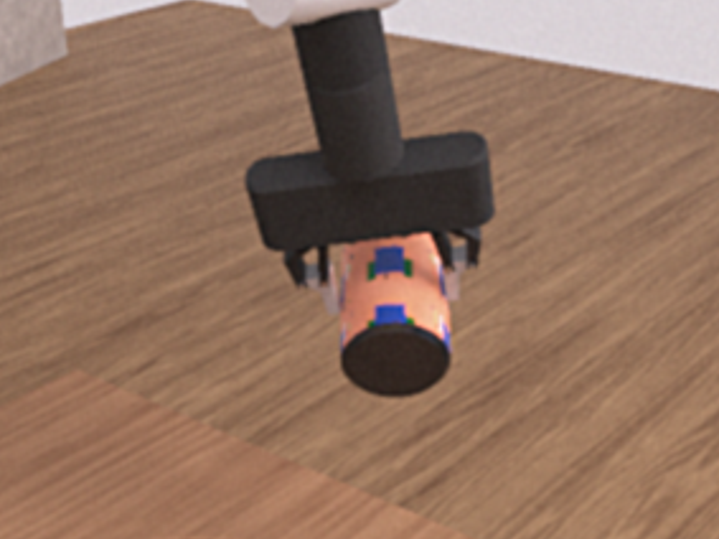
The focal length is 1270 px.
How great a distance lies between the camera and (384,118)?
2.476 ft

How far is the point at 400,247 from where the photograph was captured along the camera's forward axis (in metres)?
0.877

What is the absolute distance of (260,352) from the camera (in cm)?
292.3

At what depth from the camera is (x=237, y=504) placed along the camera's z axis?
891mm

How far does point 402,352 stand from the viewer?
83.8 centimetres
